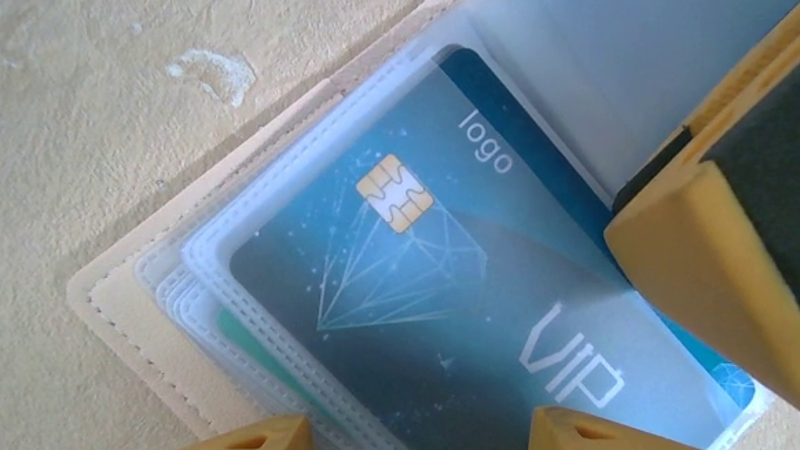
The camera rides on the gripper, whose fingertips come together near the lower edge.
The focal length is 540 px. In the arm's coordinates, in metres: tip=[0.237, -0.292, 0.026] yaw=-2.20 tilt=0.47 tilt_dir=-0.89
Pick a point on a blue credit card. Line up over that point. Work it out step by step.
Blue credit card: at (440, 269)
Where the gripper would land: (413, 423)
Error right in the image ≈ 0.004 m
Error up in the image ≈ 0.028 m
Image right, in the arm's axes = (cos(yaw), sin(yaw)) = (cos(-2.20), sin(-2.20)) = (-0.589, -0.808)
Image up, in the arm's axes = (-sin(yaw), cos(yaw)) = (0.808, -0.589)
Move = error right · image right + error up · image up = 0.004 · (-0.589, -0.808) + 0.028 · (0.808, -0.589) = (0.020, -0.020) m
Goal = tip + move = (0.237, -0.292) + (0.020, -0.020) = (0.257, -0.312) m
Distance to move = √(0.020² + (-0.020)²) = 0.028 m
Lined up before moving (within 0.02 m)? 0.028 ≥ 0.02, so no
